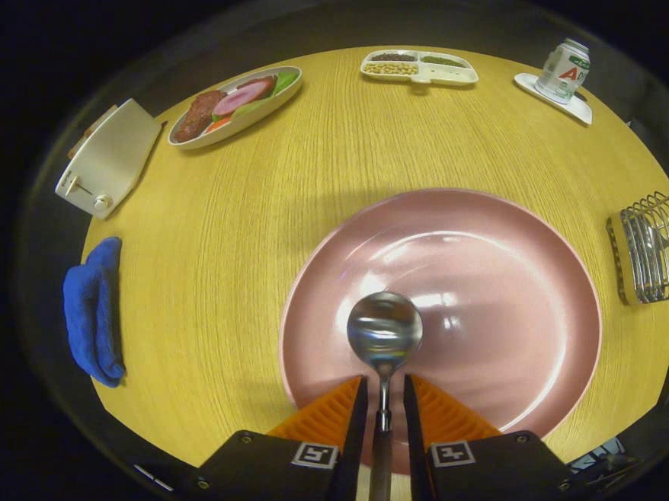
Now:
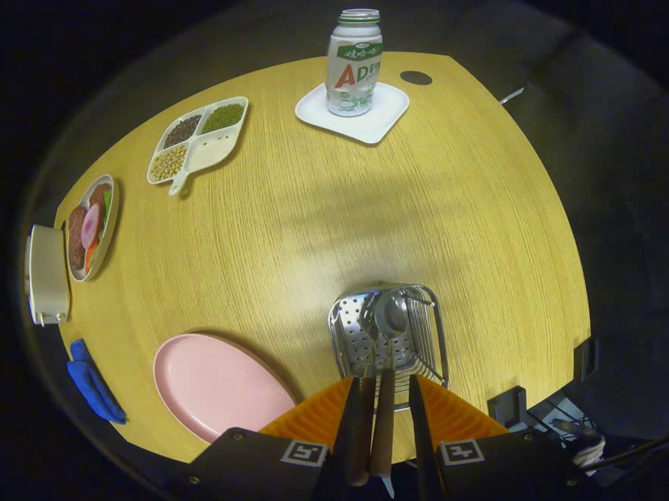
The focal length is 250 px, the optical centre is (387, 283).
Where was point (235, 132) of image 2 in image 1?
[467, 72]
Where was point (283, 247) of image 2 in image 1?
[554, 164]
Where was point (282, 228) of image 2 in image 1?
[548, 150]
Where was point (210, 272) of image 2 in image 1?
[474, 157]
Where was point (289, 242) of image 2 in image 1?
[559, 163]
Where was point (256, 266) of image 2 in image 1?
[533, 169]
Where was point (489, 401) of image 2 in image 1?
out of view
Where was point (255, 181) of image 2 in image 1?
[506, 110]
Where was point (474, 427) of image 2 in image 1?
on the gripper
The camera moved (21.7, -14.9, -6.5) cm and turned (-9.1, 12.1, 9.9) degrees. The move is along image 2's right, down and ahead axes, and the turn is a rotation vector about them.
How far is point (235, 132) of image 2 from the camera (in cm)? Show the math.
Same point in image 1: (467, 72)
Lens distortion: too large to triangulate
Estimated depth ≈ 22.9 cm
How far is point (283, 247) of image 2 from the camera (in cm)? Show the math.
Same point in image 1: (554, 164)
Lens distortion: too large to triangulate
Estimated depth ≈ 25.4 cm
